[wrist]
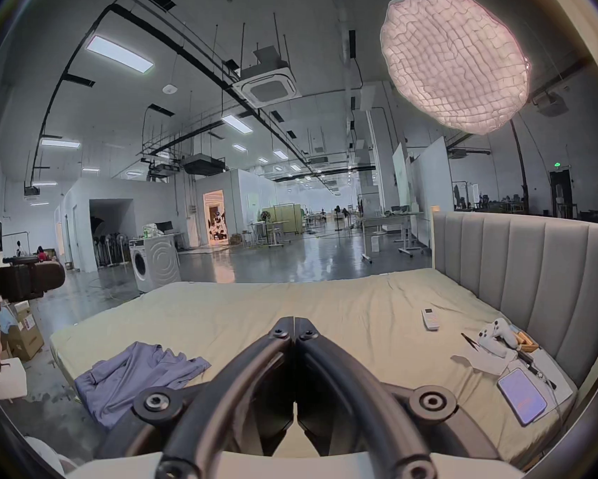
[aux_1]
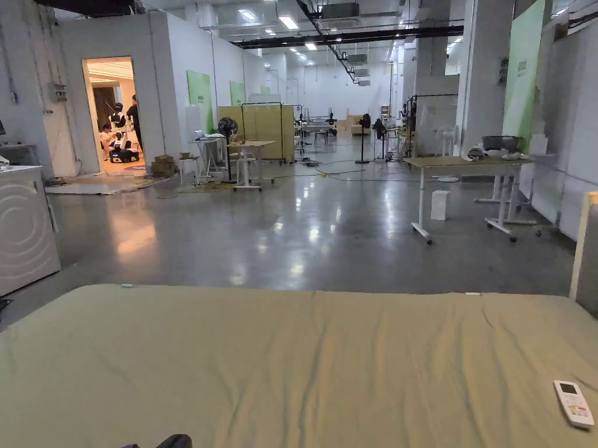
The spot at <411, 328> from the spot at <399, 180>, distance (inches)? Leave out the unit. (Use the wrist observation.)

166.6

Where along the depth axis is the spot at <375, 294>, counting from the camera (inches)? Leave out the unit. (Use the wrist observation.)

35.7

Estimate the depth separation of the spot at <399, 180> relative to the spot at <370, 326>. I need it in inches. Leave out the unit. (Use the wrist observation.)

132.3

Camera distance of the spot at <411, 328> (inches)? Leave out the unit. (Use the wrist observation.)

22.6

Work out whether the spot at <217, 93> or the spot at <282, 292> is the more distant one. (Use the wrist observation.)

spot at <217, 93>

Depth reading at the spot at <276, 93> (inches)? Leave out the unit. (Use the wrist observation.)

122.6

